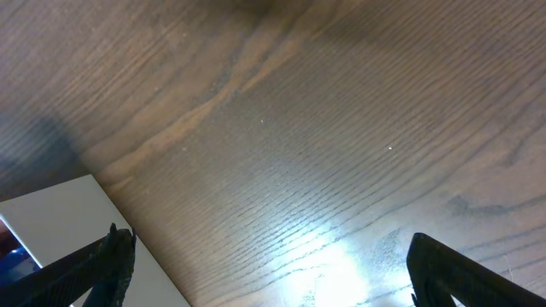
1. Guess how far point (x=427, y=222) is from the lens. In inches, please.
9.6
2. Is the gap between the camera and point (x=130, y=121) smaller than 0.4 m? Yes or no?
yes
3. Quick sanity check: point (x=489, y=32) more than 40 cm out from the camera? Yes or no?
no
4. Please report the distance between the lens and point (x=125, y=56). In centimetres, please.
25.8
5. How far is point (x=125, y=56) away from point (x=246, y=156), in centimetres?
14.8
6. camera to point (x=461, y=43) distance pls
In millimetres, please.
215
